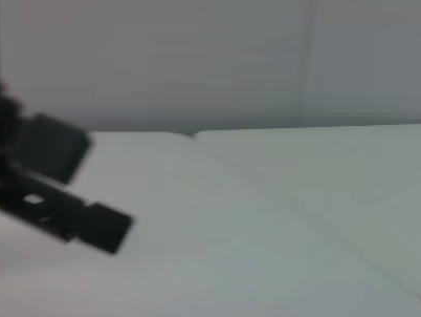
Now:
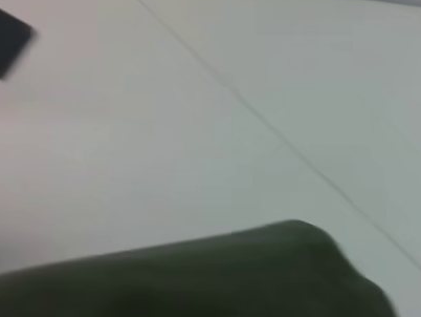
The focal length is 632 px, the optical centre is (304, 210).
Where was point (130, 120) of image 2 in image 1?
[228, 262]
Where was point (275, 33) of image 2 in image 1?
[342, 166]
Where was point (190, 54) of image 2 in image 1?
[270, 196]
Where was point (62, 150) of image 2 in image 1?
[176, 296]
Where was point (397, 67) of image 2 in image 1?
out of view
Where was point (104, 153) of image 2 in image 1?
[211, 294]
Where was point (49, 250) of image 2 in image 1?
out of view
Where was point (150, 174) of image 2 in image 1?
[252, 307]
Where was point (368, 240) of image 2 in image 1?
out of view
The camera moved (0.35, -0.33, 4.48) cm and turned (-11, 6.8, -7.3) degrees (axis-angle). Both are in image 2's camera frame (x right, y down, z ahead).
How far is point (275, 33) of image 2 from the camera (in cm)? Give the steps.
Same point in image 1: (342, 166)
Lens distortion: small
With the camera's turn undone = (342, 166) rotated by (11, -6.8, 7.3) degrees = (280, 42)
Shift in y = 42 - 33 = 9 px, too small to triangulate
Estimated depth ≈ 71.2 cm
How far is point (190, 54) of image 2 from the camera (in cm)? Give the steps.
Same point in image 1: (270, 196)
Lens distortion: small
With the camera's turn undone = (270, 196) rotated by (11, -6.8, 7.3) degrees = (202, 62)
Shift in x = 202 - 190 = 12 px
Pixels from centre = 202 - 304 = -102 px
Depth = (focal length × move right - pixels from centre × move ahead) / shift = (632 × 0.35 - (-102) × 4.48) / 12 = (221.2 - (-456.96)) / 12 = 678.16 / 12 = 56.5 cm
